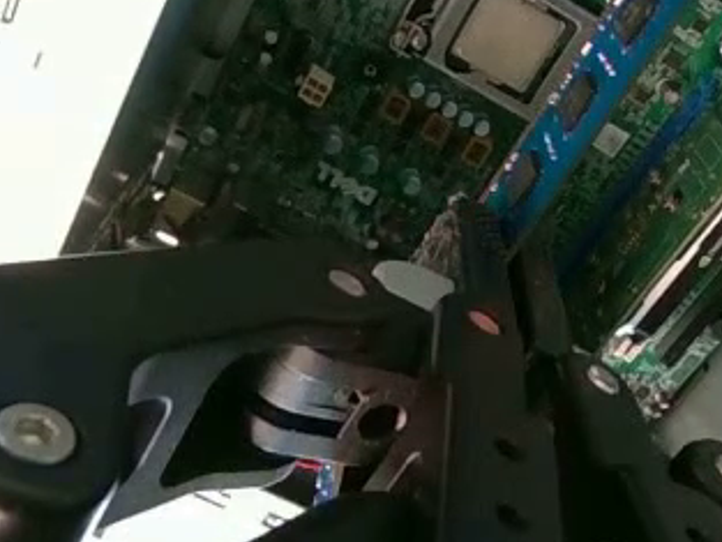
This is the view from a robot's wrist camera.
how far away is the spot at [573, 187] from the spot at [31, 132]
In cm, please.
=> Around 22.0 cm.
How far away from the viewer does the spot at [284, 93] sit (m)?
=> Somewhere near 0.362 m.
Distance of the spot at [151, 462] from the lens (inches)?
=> 3.8 in or so.
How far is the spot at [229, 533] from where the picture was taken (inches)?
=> Maybe 18.8 in.
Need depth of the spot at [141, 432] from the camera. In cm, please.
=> I'd estimate 9.5 cm.
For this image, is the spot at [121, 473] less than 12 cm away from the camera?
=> Yes
